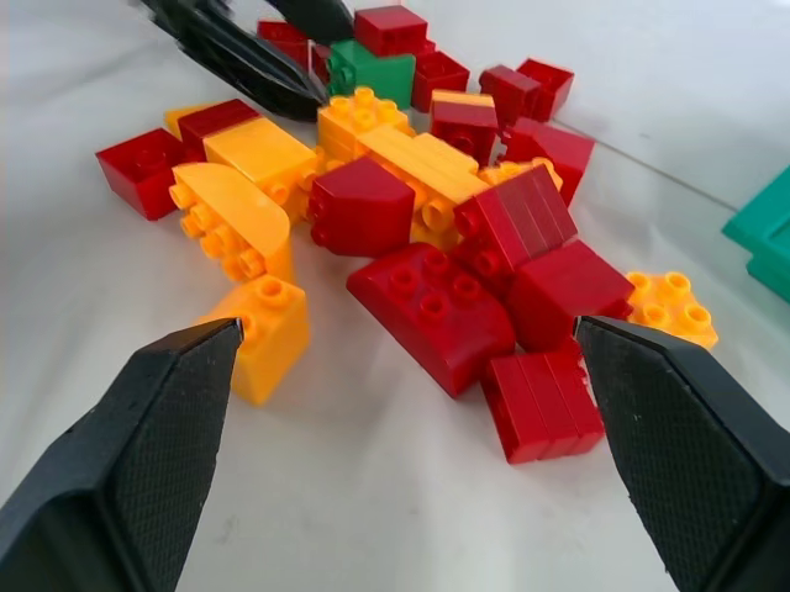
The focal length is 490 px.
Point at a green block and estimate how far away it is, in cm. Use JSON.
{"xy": [354, 67], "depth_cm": 25.0}
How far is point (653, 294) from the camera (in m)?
0.178
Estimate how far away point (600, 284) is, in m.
0.165
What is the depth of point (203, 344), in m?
0.082
